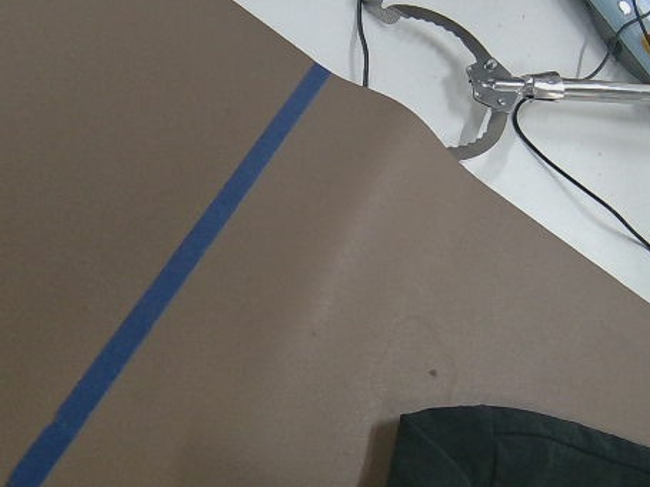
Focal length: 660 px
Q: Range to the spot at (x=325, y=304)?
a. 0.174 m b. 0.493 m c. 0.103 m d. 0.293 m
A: d
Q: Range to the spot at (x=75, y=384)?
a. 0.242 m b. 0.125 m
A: a
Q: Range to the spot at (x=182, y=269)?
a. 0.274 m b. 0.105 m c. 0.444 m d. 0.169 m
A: a
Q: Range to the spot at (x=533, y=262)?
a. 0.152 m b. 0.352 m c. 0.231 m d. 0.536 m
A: b
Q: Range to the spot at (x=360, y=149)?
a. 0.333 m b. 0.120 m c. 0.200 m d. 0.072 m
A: a
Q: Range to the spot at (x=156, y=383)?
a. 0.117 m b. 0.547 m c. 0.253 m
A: c
